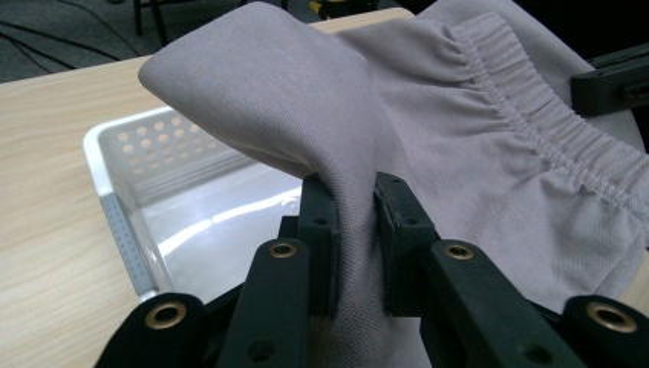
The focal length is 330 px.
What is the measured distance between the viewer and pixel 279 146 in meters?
0.095

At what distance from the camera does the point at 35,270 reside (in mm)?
271

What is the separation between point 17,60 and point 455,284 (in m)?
1.596

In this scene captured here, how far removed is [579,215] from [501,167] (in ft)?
0.139

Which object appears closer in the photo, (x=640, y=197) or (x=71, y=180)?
(x=640, y=197)

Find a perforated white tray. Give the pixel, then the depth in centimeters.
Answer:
(121, 207), 23.3 centimeters

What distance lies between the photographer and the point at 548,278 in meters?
0.151

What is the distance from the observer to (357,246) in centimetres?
8.9

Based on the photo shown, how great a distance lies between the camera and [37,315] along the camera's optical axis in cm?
25.6

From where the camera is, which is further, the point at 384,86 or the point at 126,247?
the point at 126,247

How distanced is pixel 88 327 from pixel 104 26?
4.761ft

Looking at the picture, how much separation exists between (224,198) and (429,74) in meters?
0.238

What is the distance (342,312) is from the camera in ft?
0.270

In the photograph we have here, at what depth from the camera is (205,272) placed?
29.9 centimetres

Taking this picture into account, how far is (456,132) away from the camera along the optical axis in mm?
178

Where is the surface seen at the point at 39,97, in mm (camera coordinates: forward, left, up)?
(358, 310, 94)

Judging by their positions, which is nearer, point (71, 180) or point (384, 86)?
point (384, 86)

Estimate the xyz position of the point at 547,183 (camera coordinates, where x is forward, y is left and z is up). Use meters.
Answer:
(0.168, -0.113, 0.001)
